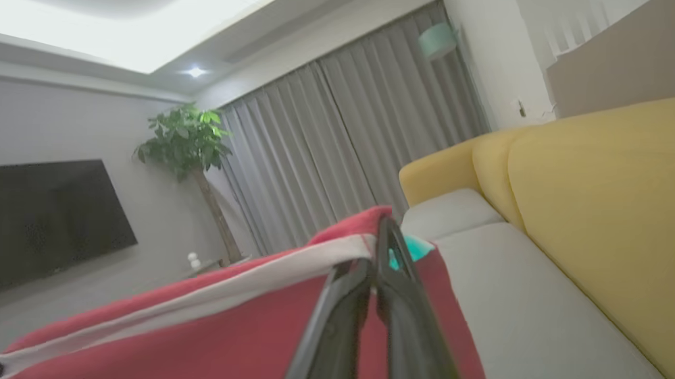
(1) How far does the camera sit from point (489, 282) (cm)?
Solution: Approximately 82.8 centimetres.
(2) how far past point (108, 149) is point (317, 222), depth-wise
In cm, please.
Solution: Approximately 102.6 centimetres.
(3) Which is nearer to the camera, would you say: point (570, 239) or point (646, 178)?
Solution: Point (646, 178).
(4) Point (489, 282) is how far from point (595, 84) (cm)?
Solution: Approximately 73.3 centimetres.
(5) Which is the far one, point (595, 84) or point (261, 0)?
Solution: Point (261, 0).
